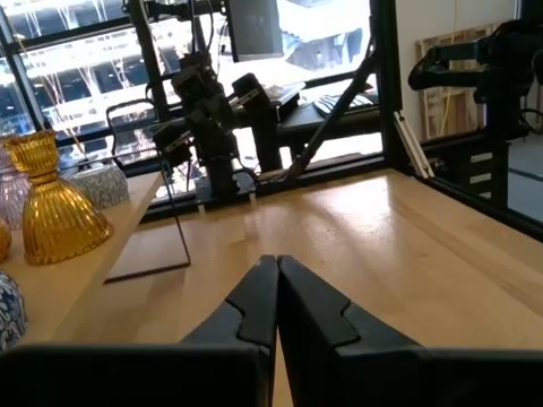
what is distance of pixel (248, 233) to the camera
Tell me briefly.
Looks like 24.6 inches.
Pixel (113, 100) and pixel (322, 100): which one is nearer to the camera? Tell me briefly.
pixel (322, 100)
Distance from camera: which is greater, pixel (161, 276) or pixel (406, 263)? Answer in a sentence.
Pixel (161, 276) is further.
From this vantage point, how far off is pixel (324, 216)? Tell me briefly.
25.1 inches or so.
